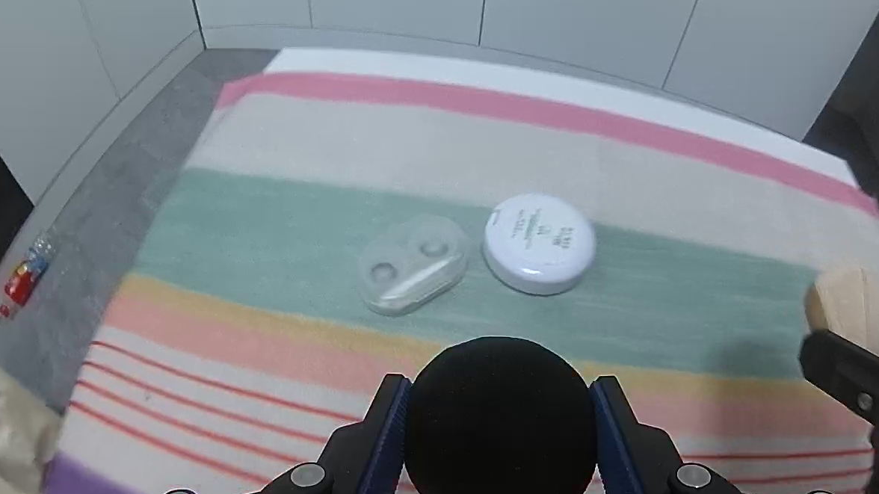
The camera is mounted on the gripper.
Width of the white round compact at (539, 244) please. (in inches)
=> Maybe 2.1 in.
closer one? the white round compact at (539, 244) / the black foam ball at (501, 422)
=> It looks like the black foam ball is nearer.
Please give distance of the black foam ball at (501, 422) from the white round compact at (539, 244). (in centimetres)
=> About 12.7 cm apart.
